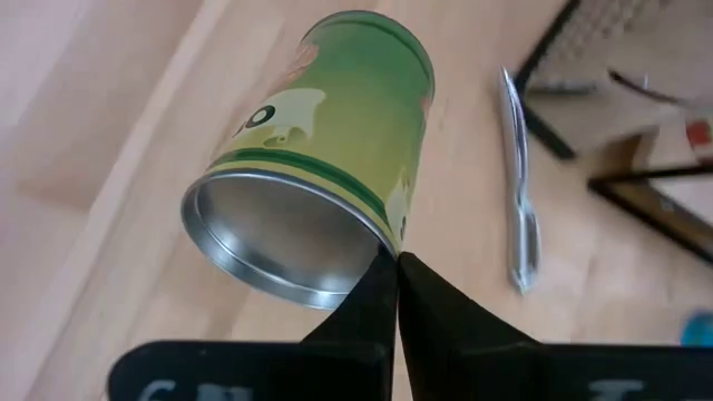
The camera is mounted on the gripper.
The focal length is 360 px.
Looking at this photo, is the green can at x=298, y=202 or the metal utensil at x=524, y=228 farther from where the picture was taken?
The metal utensil.

Sanity check: how long is the green can at x=298, y=202 really? No need to be exact.
Approximately 12cm.

How broad is the green can at x=298, y=202? No need to be exact.
Approximately 6cm.

